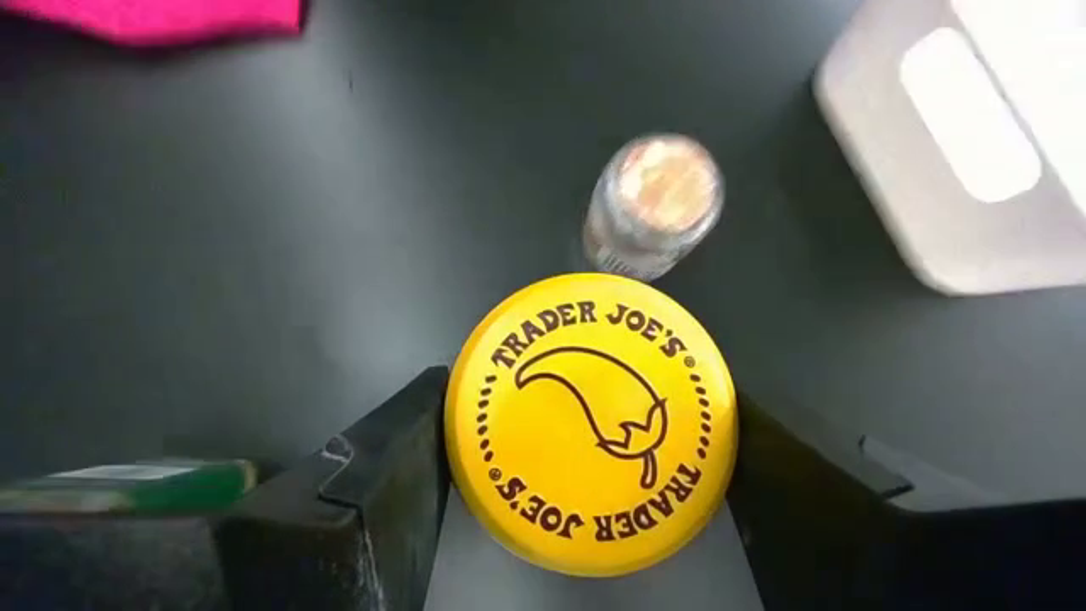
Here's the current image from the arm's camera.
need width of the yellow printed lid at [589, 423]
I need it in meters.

Around 0.046 meters

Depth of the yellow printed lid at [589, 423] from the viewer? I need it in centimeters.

Around 8.7 centimeters

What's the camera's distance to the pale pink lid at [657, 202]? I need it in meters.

Around 0.175 meters

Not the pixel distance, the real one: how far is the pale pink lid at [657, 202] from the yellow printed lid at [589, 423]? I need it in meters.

Around 0.105 meters

